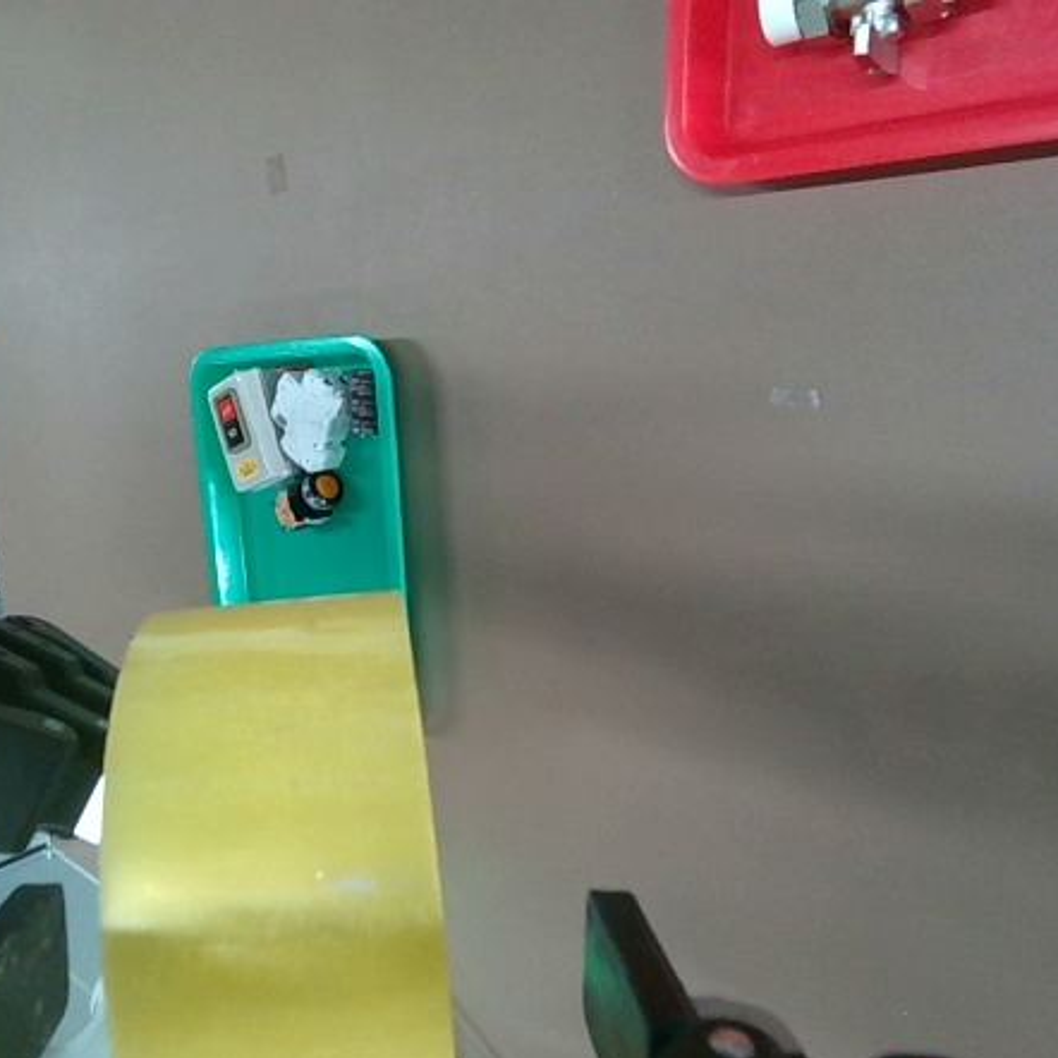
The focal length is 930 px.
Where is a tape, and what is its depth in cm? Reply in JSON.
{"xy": [276, 958], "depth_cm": 14.9}
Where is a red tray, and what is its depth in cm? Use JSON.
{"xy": [1016, 73], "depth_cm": 43.2}
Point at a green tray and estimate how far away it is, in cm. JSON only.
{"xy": [355, 551], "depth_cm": 80.6}
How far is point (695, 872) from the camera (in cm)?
65.8
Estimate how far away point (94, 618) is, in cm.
119.4
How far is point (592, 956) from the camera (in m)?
0.14
